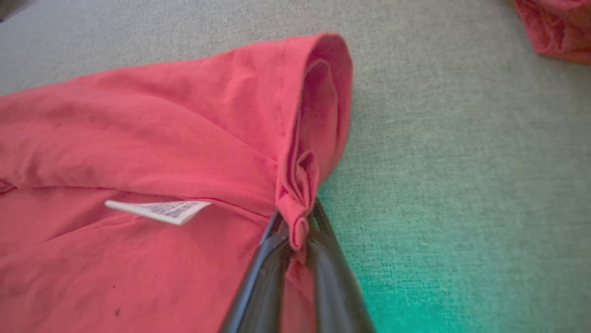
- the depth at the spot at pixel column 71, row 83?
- 13.9 cm
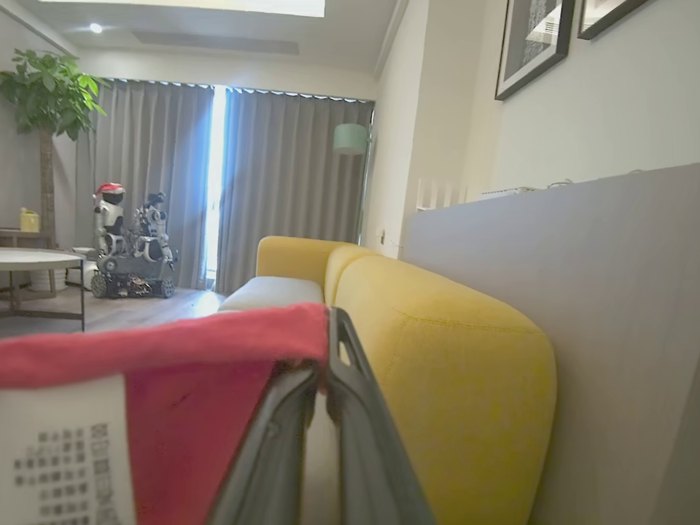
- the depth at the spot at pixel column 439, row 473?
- 55.4 cm
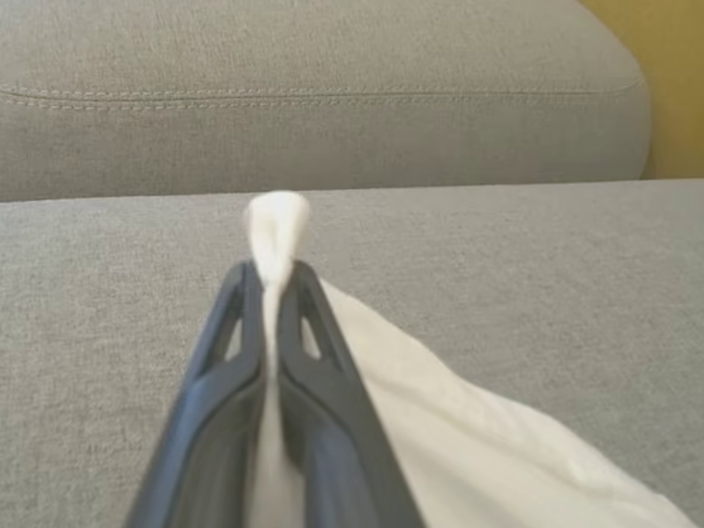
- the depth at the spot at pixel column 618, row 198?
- 31.8 cm
